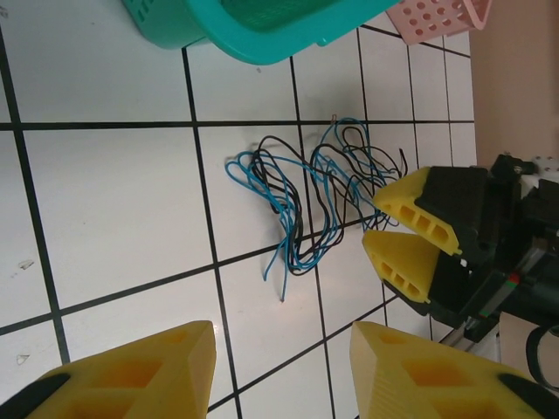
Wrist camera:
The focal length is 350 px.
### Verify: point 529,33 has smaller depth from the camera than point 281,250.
no

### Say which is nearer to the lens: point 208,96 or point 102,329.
point 102,329

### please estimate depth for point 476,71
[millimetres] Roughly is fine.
579mm

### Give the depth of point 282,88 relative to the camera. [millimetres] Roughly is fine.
287mm

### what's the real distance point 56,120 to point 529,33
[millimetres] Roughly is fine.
648mm

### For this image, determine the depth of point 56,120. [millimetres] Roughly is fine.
184mm

